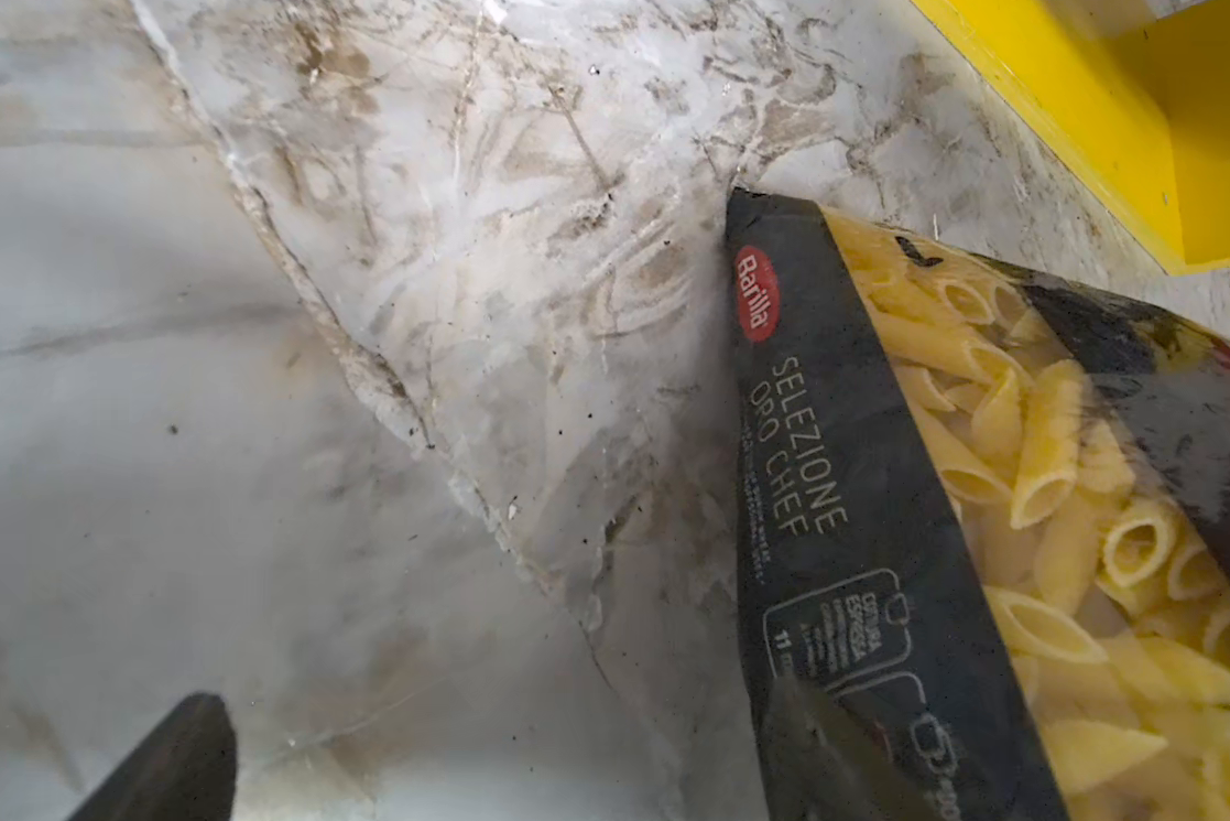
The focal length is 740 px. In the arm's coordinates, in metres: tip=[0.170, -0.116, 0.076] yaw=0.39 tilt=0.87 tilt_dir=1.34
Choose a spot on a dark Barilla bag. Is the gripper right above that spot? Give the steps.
Dark Barilla bag: at (1088, 487)
Spot straight below the gripper: (297, 647)
Error right in the picture ≈ 0.143 m
Error up in the picture ≈ 0.030 m
Picture right, in the arm's axes = (cos(yaw), sin(yaw)) = (cos(0.39), sin(0.39)) = (0.925, 0.380)
Picture up, in the arm's axes = (-sin(yaw), cos(yaw)) = (-0.380, 0.925)
Move = error right × picture right + error up × picture up = 0.143 × (0.925, 0.380) + 0.030 × (-0.380, 0.925) = (0.121, 0.082) m
Goal = tip + move = (0.170, -0.116) + (0.121, 0.082) = (0.291, -0.034) m
Distance to move = √(0.121² + 0.082²) = 0.146 m
Lined up (within 0.02 m)? 0.146 ≥ 0.02, so no
